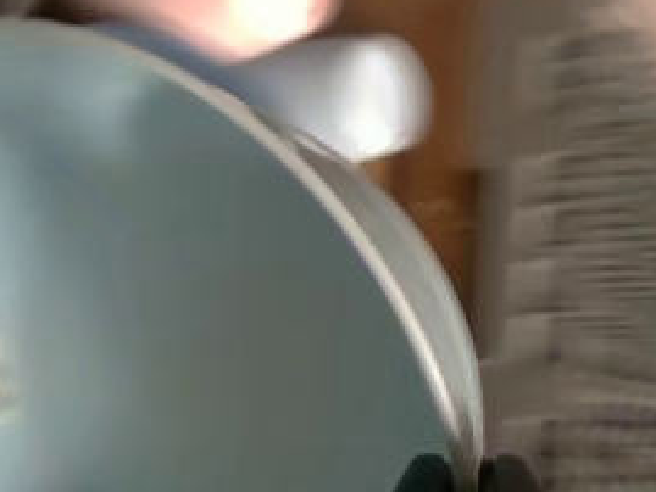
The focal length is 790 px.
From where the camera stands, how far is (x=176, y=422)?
0.135m

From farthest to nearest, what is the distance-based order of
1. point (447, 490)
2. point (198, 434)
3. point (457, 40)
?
point (457, 40) → point (198, 434) → point (447, 490)

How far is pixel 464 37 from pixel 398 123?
261mm

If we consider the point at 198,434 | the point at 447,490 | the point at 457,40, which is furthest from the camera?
the point at 457,40

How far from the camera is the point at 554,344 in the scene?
1.736 feet

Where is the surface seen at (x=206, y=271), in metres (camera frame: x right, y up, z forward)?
(-0.018, -0.004, 0.128)

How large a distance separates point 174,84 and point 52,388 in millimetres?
58

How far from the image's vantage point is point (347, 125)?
14.87 inches

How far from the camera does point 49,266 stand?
0.137 meters

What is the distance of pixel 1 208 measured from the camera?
0.439 ft

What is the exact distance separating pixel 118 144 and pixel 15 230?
0.077ft

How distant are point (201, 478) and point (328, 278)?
41 millimetres

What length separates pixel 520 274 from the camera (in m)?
0.554

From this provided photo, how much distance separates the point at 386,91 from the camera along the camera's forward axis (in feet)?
1.261

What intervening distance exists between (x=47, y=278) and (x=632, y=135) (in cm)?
63.4

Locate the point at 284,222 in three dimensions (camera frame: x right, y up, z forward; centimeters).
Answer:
(-0.6, 0.4, 12.1)

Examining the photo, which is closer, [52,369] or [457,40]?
[52,369]

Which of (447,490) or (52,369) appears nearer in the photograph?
(447,490)

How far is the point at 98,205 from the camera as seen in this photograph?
13.1 cm

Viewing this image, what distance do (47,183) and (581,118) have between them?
1.666 feet

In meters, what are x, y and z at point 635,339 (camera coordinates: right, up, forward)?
(0.269, -0.083, 0.665)

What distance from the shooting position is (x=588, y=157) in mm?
587

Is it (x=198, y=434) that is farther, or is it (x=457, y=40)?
(x=457, y=40)
